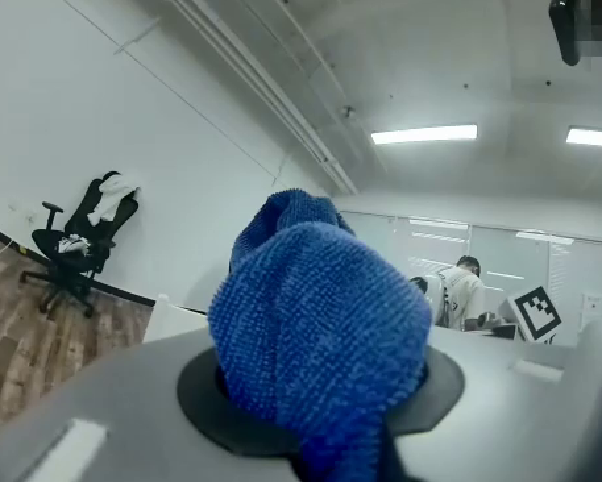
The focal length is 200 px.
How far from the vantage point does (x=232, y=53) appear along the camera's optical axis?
1488mm

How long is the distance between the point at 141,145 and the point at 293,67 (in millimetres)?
2153

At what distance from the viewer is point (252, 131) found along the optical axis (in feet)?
8.01

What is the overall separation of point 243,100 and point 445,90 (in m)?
2.77

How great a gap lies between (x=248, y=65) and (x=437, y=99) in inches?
99.48

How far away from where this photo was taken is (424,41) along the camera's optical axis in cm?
133.7

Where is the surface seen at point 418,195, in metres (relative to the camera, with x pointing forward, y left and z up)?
(2.790, -1.873, 0.698)

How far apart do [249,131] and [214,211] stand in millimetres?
1180

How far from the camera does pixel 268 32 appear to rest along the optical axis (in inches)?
67.23

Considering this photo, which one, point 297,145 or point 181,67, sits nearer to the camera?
point 181,67

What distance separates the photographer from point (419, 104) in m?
2.16

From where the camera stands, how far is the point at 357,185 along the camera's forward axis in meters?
3.60

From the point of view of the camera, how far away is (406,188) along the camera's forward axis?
9.673ft

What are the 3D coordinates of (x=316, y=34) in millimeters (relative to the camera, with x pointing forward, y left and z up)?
(1811, -149, 2729)

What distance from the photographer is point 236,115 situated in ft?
7.29

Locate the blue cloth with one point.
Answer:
[315, 349]

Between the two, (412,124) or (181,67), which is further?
(412,124)

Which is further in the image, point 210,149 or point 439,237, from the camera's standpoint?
point 439,237
